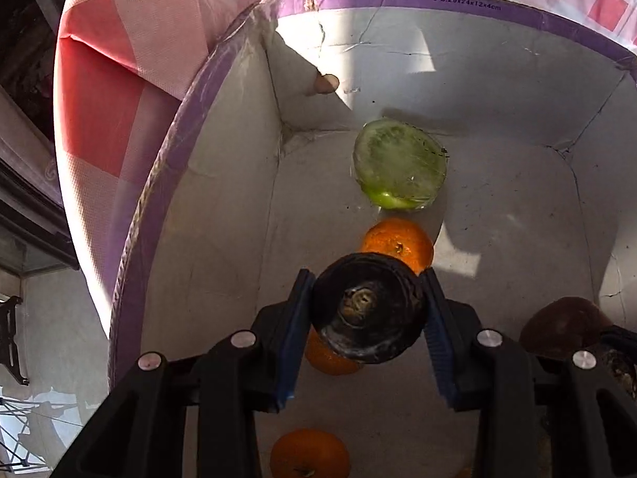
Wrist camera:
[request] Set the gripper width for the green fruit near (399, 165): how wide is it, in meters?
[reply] 0.06 m
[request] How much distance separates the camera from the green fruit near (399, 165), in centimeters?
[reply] 20 cm
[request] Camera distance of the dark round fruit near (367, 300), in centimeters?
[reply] 10 cm
